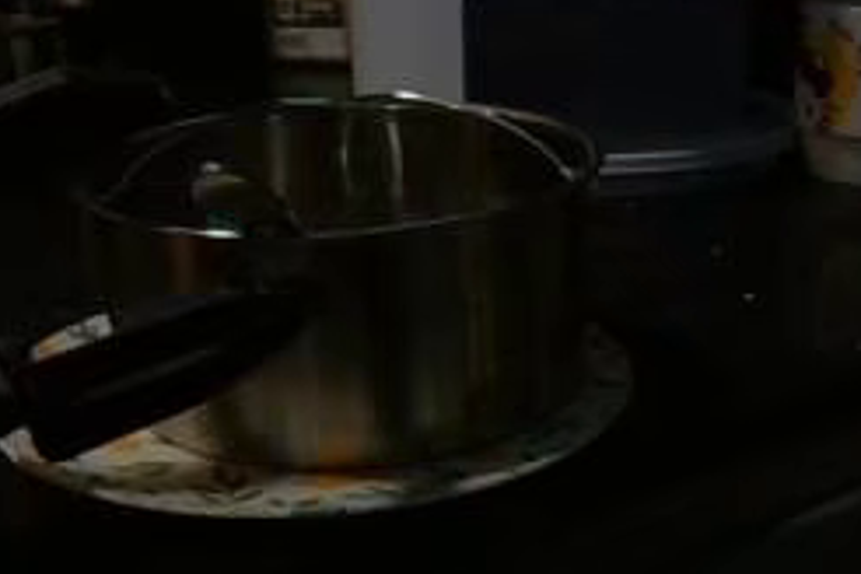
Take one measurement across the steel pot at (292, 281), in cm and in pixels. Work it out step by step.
True size ~ 13.3 cm
Endpoints: (99, 281), (579, 281)
Apparent size = 579 - 99 = 480 px
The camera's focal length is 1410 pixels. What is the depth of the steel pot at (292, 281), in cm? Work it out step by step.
Distance = focal length * true size / apparent size = 1410 * 13.3 / 480 = 39.1 cm
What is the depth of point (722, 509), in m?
0.43
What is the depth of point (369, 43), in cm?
70.2
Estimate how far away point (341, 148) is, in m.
0.47
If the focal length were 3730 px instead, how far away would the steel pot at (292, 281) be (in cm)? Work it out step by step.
Distance = focal length * true size / apparent size = 3730 * 13.3 / 480 = 103.4 cm
